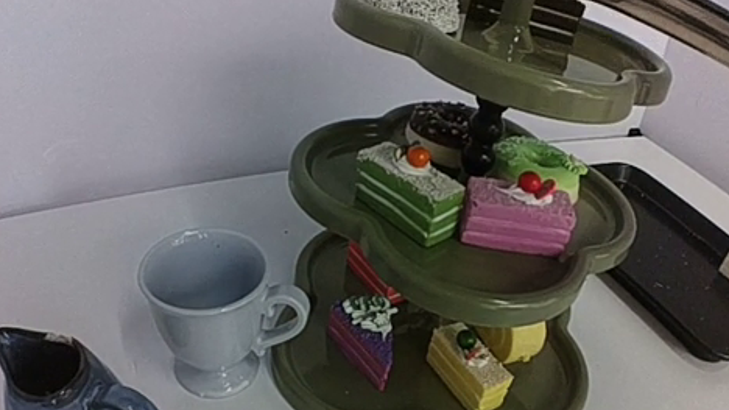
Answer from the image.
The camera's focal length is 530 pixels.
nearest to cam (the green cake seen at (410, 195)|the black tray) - the green cake
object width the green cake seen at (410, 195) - 4.2cm
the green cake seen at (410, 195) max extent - 7.1cm
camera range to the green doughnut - 35.6cm
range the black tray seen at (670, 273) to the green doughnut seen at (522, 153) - 32.2cm
